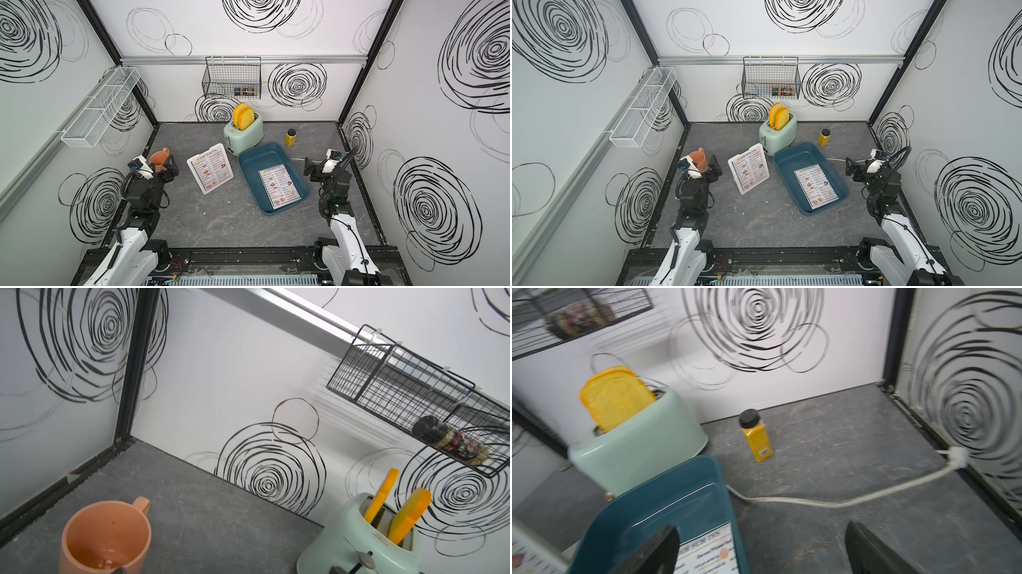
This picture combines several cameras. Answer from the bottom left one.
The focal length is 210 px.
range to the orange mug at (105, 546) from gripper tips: 26.1cm
